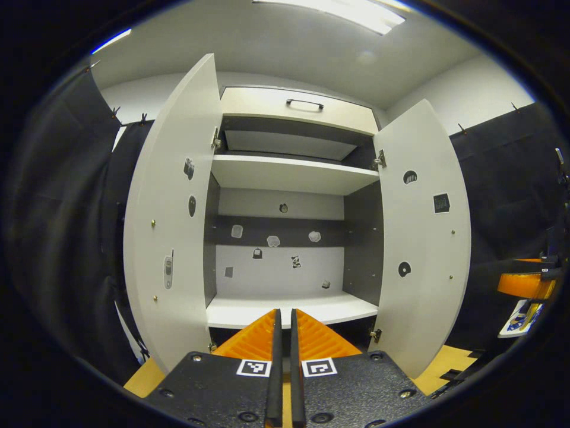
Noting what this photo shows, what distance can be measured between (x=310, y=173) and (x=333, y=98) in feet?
0.359

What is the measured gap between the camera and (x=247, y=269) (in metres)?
0.227

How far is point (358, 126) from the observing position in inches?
6.69

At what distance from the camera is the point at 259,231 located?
0.237 m

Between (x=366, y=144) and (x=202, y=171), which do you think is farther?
(x=366, y=144)

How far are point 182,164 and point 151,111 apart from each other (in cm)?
35.1

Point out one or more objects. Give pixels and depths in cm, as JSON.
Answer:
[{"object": "tall white double-door shoe cabinet", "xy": [288, 178], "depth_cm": 19.7}]

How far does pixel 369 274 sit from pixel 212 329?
0.554ft

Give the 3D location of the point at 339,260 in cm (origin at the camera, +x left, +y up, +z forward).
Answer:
(-7.5, -7.2, 24.8)

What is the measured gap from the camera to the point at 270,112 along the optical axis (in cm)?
15.7

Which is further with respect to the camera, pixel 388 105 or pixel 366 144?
pixel 388 105

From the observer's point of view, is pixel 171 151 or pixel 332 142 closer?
pixel 171 151

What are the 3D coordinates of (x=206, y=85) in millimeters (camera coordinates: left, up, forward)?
(50, 92, 86)

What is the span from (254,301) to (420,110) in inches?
10.69

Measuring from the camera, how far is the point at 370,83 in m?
0.335

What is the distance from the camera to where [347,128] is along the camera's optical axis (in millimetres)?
168

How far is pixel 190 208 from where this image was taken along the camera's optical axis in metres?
0.106

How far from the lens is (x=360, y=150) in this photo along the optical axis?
207 mm
